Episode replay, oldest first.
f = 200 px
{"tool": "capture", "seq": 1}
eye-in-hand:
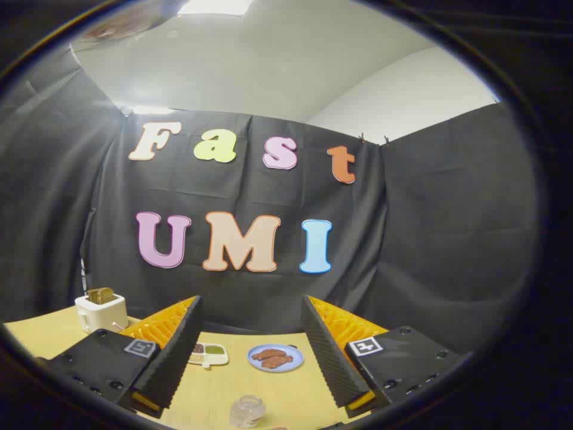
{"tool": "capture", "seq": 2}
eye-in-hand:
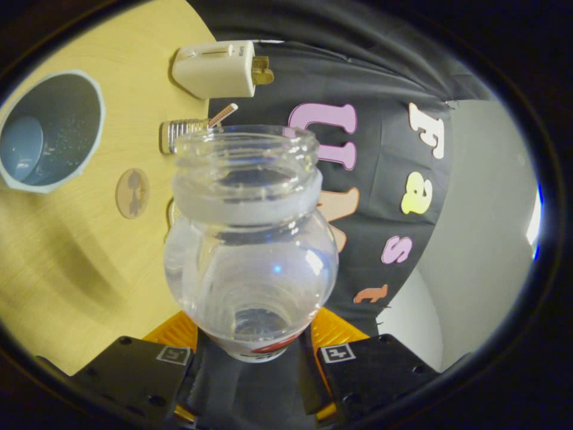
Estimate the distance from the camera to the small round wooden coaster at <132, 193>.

About 237mm

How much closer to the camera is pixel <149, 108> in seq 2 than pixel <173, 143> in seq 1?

683mm

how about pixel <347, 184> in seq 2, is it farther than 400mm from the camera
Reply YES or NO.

YES

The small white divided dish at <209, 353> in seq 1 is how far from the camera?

About 442mm

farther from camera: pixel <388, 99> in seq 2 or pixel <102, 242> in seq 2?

Pixel <388, 99> in seq 2

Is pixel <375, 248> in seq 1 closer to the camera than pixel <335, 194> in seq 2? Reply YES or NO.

NO

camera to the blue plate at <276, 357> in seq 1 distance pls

About 488mm

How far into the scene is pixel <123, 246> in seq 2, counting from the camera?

About 217mm

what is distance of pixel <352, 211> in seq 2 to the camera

About 877mm

